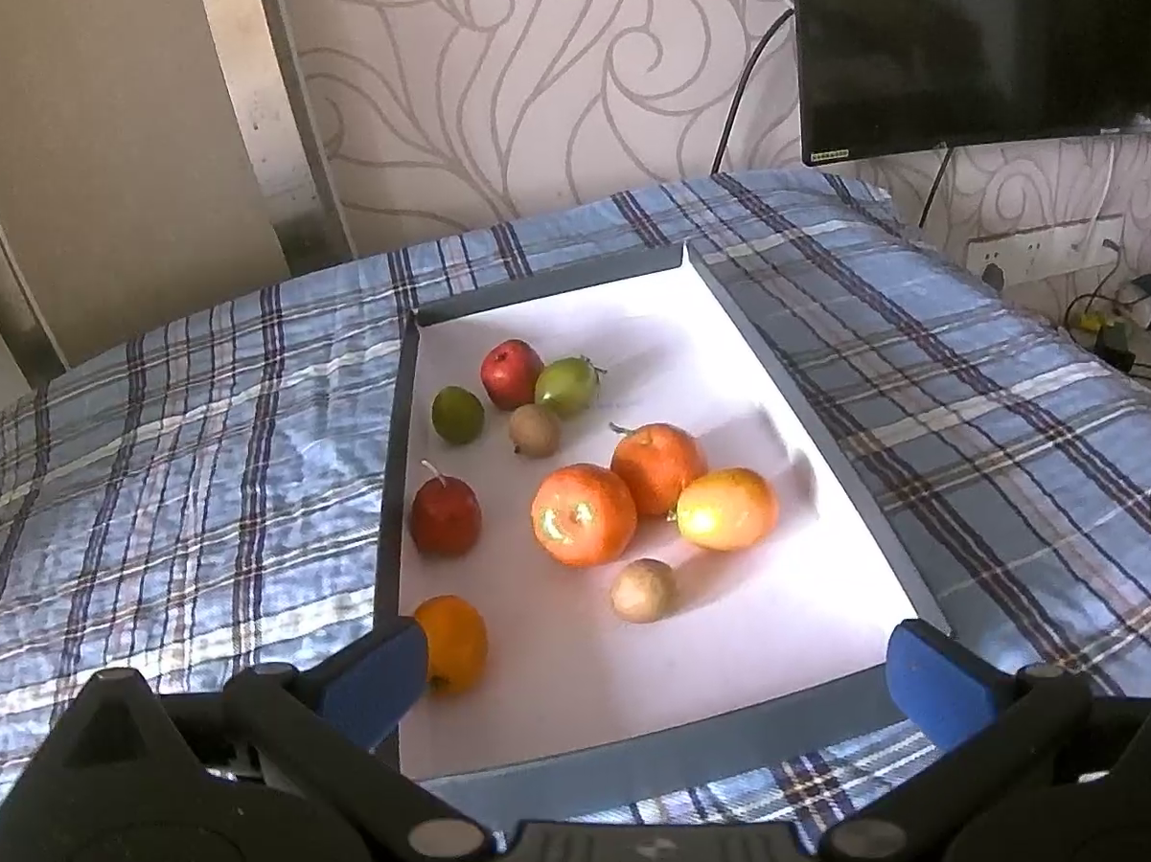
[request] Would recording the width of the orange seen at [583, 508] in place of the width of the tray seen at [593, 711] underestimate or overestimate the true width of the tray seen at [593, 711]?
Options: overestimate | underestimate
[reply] underestimate
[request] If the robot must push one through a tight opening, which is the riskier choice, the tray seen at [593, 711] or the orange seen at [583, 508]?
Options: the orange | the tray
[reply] the tray
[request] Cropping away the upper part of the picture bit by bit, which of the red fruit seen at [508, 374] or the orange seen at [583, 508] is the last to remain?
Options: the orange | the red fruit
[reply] the orange
